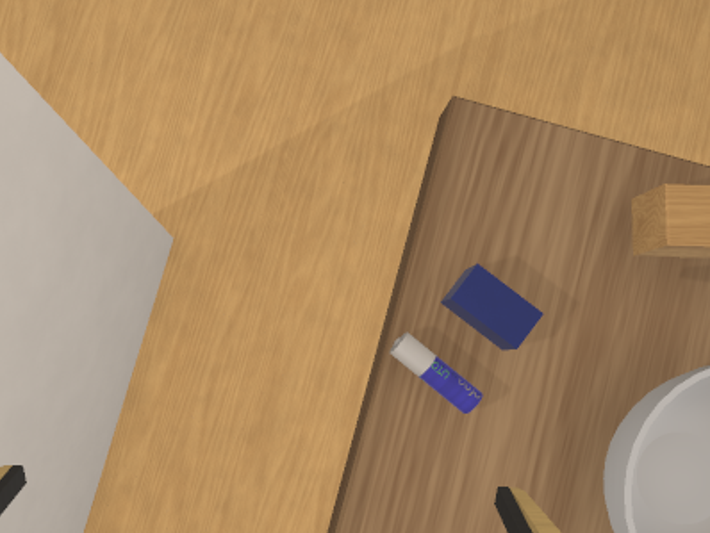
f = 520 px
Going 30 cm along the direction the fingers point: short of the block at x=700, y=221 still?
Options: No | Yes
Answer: No
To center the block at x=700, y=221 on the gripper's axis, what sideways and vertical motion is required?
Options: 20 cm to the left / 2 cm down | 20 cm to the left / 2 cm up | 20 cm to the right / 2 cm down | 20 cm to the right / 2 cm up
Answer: 20 cm to the right / 2 cm up
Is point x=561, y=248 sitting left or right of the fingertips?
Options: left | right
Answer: right
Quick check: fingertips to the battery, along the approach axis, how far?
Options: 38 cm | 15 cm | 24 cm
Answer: 15 cm
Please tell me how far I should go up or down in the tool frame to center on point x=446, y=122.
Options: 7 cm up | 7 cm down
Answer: 7 cm up
